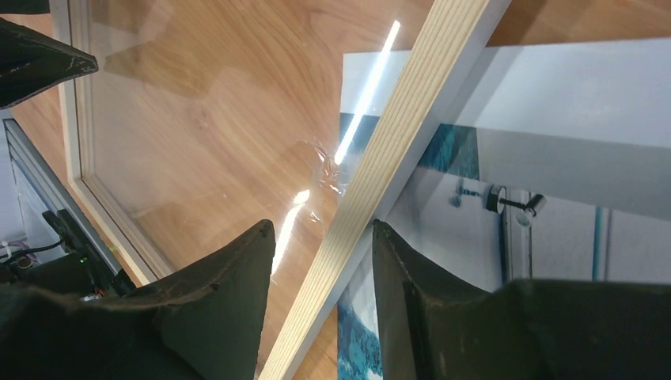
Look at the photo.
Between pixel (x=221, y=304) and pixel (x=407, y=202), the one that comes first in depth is pixel (x=221, y=304).
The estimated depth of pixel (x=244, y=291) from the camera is 10 cm.
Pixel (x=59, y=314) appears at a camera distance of 4 cm.
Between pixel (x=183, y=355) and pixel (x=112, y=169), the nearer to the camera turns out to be pixel (x=183, y=355).
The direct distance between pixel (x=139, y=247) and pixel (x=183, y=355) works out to 32 cm.
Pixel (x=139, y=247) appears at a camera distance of 34 cm.
